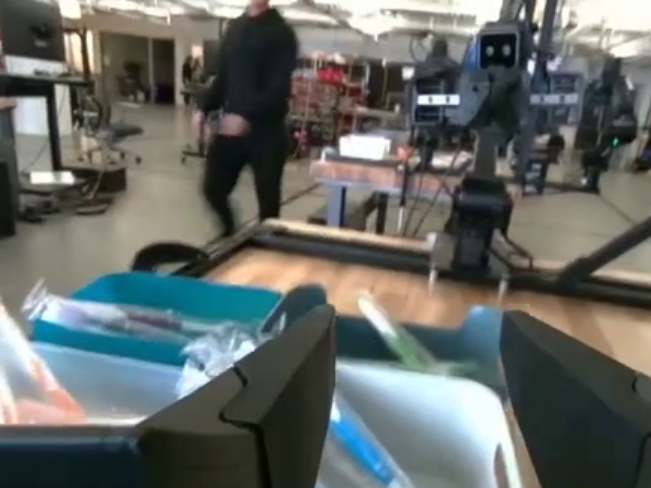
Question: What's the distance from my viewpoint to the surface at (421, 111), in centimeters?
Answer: The camera is 55.1 centimeters from the surface at (421, 111).

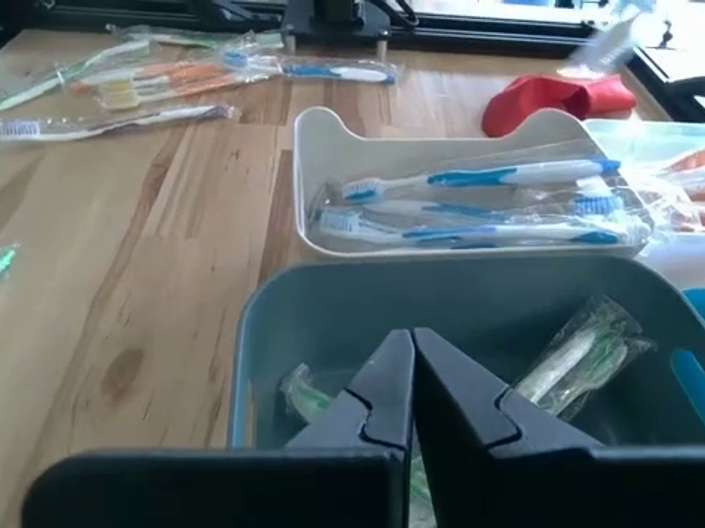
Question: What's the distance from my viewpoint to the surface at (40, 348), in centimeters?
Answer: The camera is 27.5 centimeters from the surface at (40, 348).

